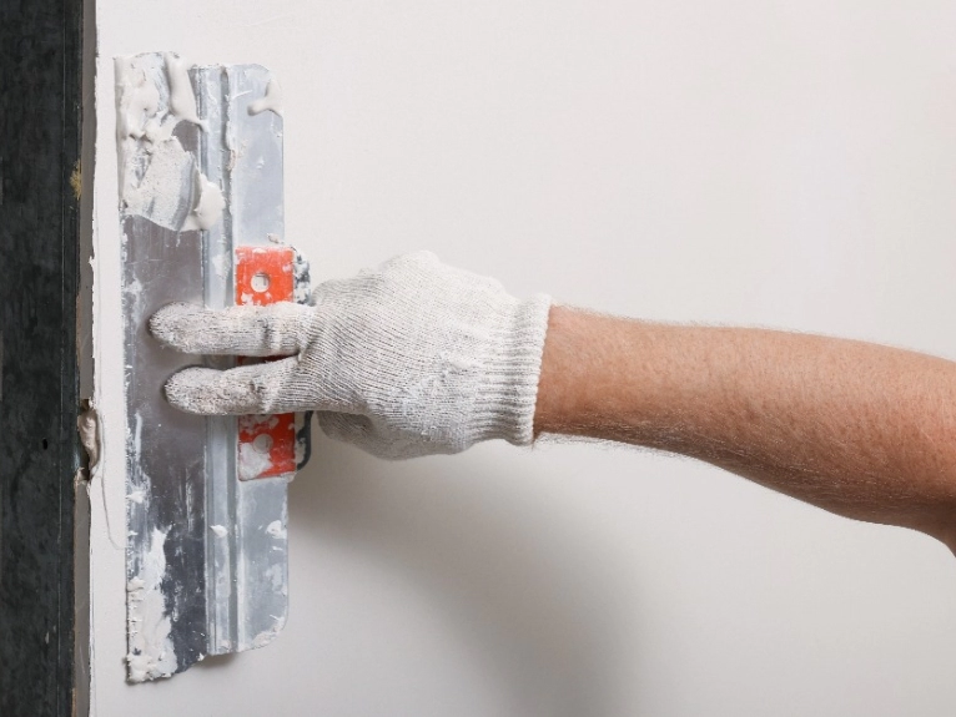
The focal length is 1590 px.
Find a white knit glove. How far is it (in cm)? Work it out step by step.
Location: (376, 359)
Edge pixels: (150, 329), (541, 359)
Size in the image = sqrt((541 - 150)^2 + (359 - 329)^2) = 392 px
Physical size: about 21.5 cm
Distance from the camera = focal length * physical size / size in the image = 1590 * 21.5 / 392 = 87.2 cm
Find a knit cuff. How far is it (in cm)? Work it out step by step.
Location: (513, 373)
Edge pixels: (499, 438), (531, 298)
Size in the image = sqrt((531 - 499)^2 + (438 - 298)^2) = 144 px
Physical size: about 8.0 cm
Distance from the camera = focal length * physical size / size in the image = 1590 * 8.0 / 144 = 88.3 cm
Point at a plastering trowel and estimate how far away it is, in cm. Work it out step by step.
Location: (171, 449)
Edge pixels: (199, 70), (199, 657)
Size in the image = 657 - 70 = 587 px
Physical size: about 32.4 cm
Distance from the camera = focal length * physical size / size in the image = 1590 * 32.4 / 587 = 87.8 cm
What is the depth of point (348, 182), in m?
0.94
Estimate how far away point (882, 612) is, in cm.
125.9
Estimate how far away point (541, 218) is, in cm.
103.2
